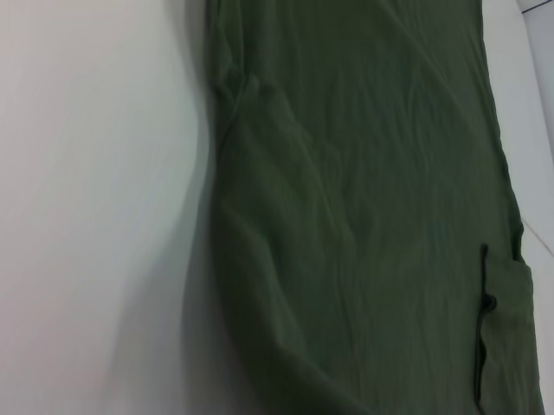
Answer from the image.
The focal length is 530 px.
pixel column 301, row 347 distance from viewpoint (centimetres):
24
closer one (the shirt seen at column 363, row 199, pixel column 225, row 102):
pixel column 225, row 102
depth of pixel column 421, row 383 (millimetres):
343
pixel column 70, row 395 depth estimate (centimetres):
16
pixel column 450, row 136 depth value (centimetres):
51
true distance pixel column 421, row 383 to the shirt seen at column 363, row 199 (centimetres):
12
